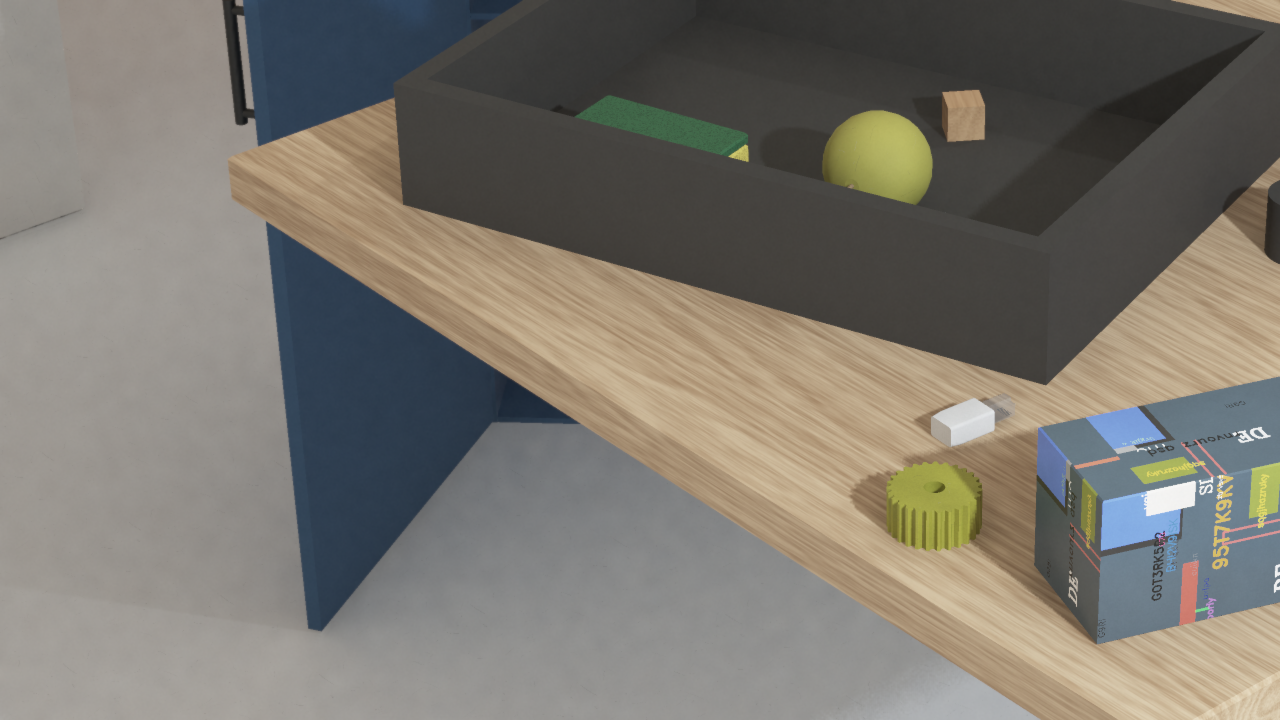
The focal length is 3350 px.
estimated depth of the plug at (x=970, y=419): 163 centimeters
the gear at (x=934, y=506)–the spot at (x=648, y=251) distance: 30 centimeters
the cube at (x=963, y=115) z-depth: 190 centimeters
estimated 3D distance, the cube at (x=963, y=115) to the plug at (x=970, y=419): 32 centimeters
